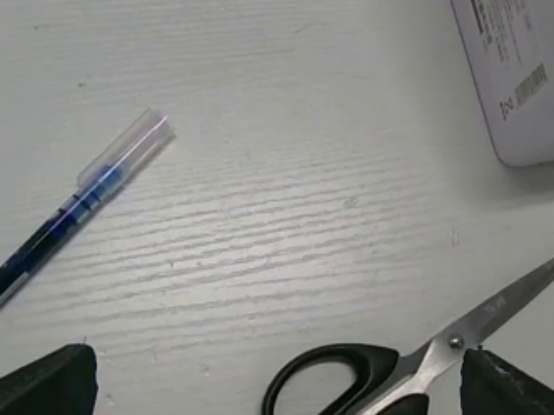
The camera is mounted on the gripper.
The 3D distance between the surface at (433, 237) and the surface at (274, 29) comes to one hundred seventeen millimetres.
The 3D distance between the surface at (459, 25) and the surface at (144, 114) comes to one hundred fifty-two millimetres.
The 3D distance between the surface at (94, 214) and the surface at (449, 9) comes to one hundred ninety millimetres.
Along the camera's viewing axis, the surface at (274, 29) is three hundred five millimetres out.
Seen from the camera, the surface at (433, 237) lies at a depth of two hundred eighty-four millimetres.
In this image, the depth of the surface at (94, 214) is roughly two hundred sixty-nine millimetres.
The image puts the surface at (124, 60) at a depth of two hundred ninety-one millimetres.
